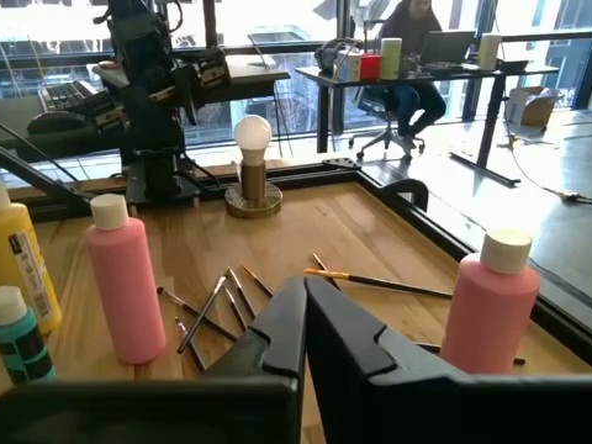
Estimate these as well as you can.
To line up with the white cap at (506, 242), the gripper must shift right.
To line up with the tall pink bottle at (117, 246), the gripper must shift left.
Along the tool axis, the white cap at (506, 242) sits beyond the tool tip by thirteen centimetres.
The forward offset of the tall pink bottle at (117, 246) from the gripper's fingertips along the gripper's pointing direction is twenty centimetres.
